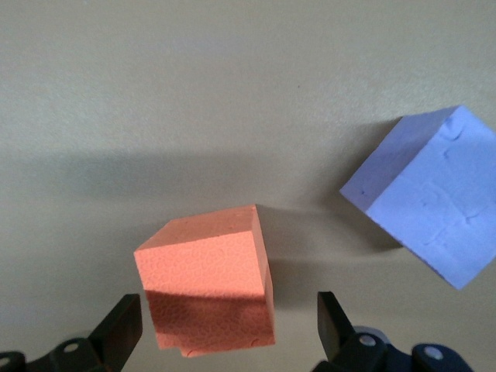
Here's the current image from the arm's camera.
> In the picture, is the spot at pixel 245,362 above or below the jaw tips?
below
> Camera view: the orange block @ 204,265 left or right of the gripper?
left
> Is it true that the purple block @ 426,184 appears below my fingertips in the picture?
no
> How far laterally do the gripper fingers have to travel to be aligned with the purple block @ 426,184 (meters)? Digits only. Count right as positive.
0.089
